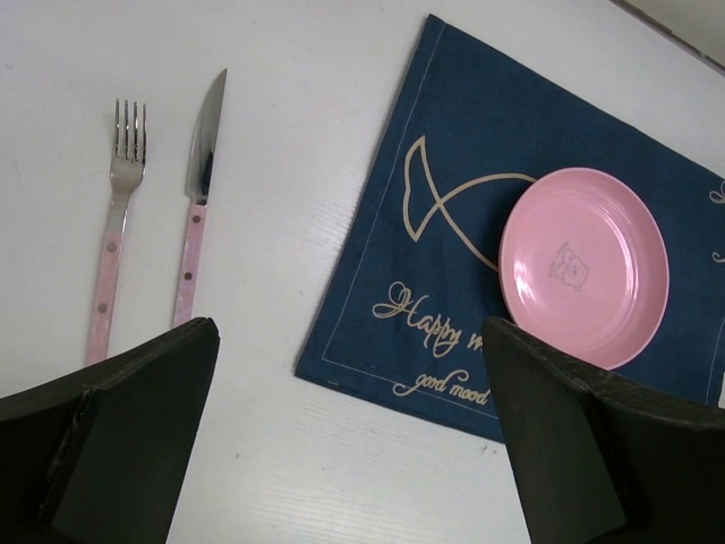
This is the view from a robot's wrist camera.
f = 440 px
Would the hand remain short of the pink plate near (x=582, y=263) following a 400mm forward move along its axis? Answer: No
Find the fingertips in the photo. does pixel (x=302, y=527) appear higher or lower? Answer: Pixel (x=302, y=527) is lower in the photo.
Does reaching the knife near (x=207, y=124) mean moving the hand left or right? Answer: Easy: left.
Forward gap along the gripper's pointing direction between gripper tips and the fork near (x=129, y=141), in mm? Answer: About 219mm along the axis.
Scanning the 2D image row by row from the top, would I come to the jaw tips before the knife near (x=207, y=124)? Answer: No.
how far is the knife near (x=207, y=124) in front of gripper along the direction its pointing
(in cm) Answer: 24.6cm.
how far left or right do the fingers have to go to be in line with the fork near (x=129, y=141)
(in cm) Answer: Should be 17.8cm left.
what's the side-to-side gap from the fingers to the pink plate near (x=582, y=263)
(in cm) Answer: Estimate: 22.8cm right.
